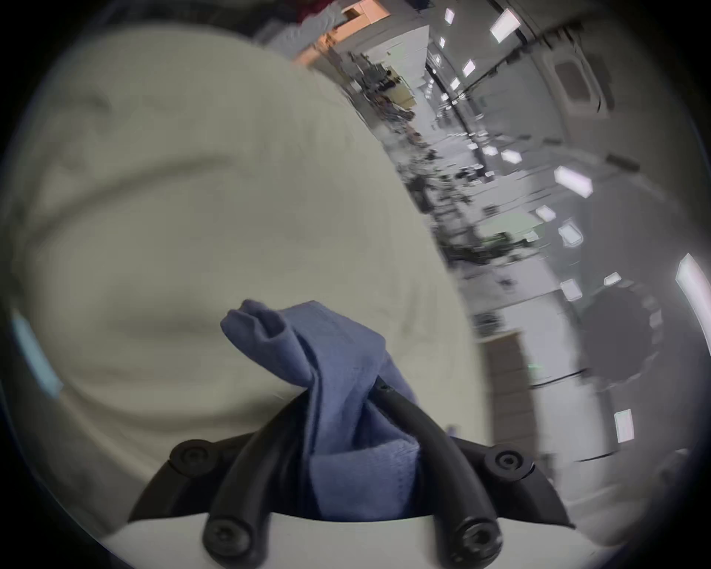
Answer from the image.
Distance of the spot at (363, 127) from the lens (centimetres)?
75 centimetres or so.
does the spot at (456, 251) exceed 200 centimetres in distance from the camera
yep
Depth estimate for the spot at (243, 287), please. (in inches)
Roughly 6 inches.
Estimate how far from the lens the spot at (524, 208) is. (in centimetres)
Around 469 centimetres.
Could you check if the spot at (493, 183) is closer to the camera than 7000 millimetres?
yep
